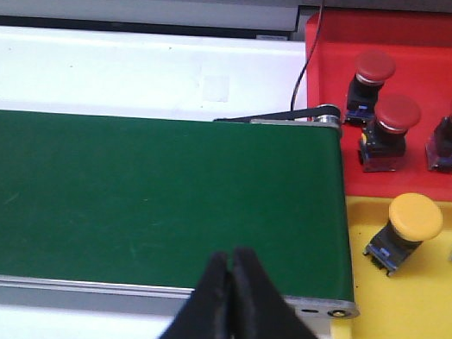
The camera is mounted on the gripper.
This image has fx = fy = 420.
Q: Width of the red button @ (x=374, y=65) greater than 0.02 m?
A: Yes.
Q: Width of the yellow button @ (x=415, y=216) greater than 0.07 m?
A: No.
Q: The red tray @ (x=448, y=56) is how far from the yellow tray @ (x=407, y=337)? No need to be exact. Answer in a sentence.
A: The yellow tray @ (x=407, y=337) and the red tray @ (x=448, y=56) sit about 0.34 m from each other.
